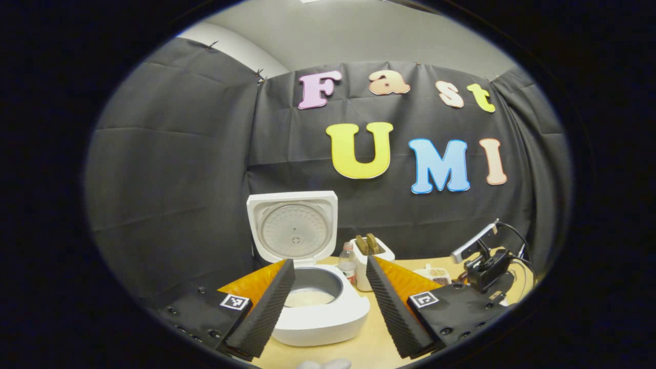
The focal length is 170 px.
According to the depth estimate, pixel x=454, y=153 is 0.692 m from the camera.
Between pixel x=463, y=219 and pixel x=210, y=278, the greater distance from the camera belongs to pixel x=463, y=219.
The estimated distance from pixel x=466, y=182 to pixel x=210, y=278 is 1.522 m.
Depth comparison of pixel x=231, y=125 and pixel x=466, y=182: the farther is pixel x=231, y=125.
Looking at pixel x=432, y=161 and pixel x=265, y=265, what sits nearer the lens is pixel x=432, y=161.
